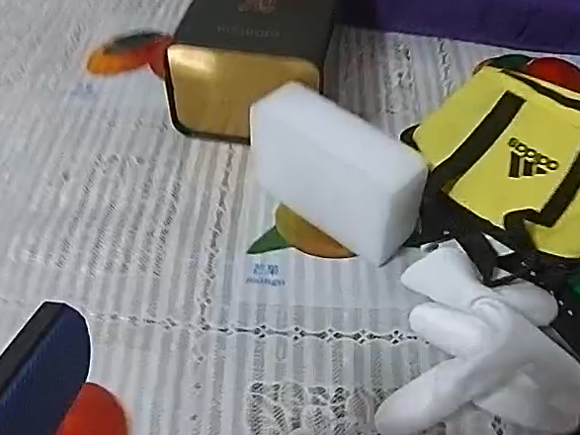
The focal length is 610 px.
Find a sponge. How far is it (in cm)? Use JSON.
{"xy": [337, 172], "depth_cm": 25.8}
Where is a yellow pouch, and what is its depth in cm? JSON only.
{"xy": [535, 167], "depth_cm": 25.9}
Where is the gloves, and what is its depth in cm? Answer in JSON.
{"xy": [480, 340], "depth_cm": 20.5}
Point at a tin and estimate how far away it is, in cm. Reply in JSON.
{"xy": [258, 34], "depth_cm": 29.1}
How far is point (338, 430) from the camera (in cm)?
21.6
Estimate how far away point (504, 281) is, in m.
0.23
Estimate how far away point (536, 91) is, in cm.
27.8
